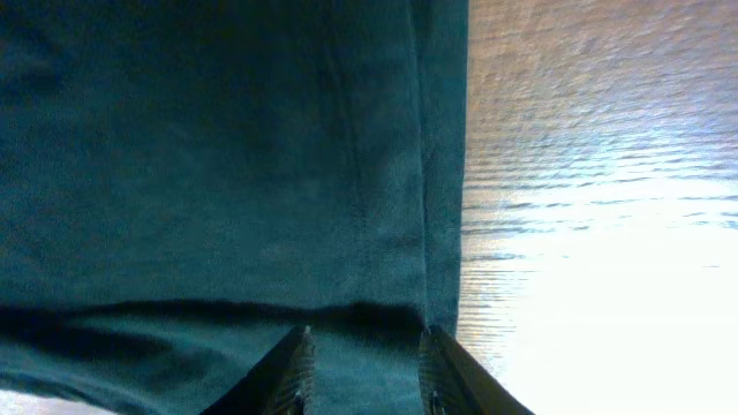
The surface at [602, 167] is at a depth of 11.3 cm.
The camera is separated from the surface at [432, 16] by 10.3 cm.
The surface at [143, 340] lies at roughly 18.2 cm from the camera.
The picture puts the surface at [224, 269] at a depth of 15.4 cm.
